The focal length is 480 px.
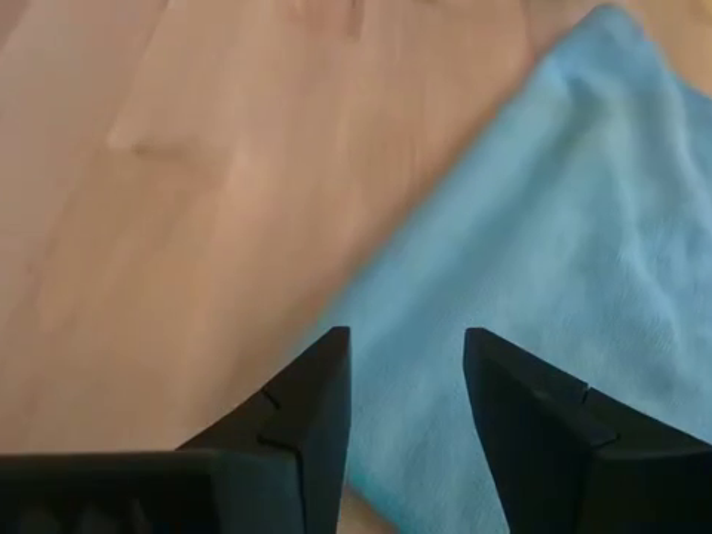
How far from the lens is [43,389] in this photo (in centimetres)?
13.0

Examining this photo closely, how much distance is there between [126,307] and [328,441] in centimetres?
9.5

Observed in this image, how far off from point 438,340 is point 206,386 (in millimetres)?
74

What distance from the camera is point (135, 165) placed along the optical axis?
0.169m

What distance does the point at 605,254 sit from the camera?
7.84 inches

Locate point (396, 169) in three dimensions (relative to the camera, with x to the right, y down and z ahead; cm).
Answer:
(1.7, -3.9, 19.6)

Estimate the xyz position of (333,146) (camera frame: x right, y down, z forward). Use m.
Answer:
(-0.009, -0.048, 0.194)

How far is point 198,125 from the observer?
183 millimetres

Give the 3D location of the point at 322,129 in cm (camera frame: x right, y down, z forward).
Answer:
(-1.3, -5.6, 19.7)

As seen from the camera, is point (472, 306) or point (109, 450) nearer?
point (109, 450)

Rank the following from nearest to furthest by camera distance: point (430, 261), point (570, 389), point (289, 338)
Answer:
point (570, 389) → point (289, 338) → point (430, 261)

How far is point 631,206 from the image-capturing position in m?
0.217

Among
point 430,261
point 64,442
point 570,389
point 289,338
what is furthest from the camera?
point 430,261

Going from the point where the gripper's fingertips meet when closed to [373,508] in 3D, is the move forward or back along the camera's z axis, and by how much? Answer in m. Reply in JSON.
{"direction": "forward", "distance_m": 0.025}

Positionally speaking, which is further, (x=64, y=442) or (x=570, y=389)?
(x=64, y=442)

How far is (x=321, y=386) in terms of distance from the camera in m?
0.077

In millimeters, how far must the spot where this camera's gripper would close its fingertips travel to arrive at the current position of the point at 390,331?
51

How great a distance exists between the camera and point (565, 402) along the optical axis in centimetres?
6.9

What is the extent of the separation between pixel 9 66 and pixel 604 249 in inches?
9.41

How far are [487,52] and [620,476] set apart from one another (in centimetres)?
24.5

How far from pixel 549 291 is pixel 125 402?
149 millimetres

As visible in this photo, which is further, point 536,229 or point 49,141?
point 536,229

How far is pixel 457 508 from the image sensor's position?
137 mm

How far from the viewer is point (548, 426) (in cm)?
6.8

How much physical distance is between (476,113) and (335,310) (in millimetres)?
126

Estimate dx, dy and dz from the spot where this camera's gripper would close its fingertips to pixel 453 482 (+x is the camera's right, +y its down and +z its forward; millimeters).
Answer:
(14, 45, 32)

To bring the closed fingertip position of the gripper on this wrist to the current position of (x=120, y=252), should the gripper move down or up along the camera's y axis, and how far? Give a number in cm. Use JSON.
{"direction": "up", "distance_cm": 2.2}
